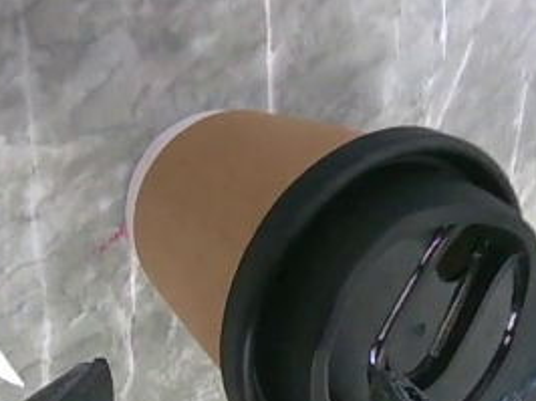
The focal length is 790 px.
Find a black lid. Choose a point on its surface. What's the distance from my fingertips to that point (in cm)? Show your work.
Where the fingertips would meet: pixel (238, 385), depth ≈ 14.9 cm
Black lid: pixel (395, 256), depth ≈ 17.0 cm
Ahead = object depth − fingertip depth = 17.0 − 14.9 = 2.1 cm
Right of the fingertips ≈ 3.3 cm
Down from the fingertips ≈ -2.5 cm
Straight-line distance = √(ahead² + right² + down²) = √(2.1² + 3.3² + (-2.5)²) = 4.6 cm
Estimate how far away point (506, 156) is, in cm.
33.5
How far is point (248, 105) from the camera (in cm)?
25.5
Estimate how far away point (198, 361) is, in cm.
28.5
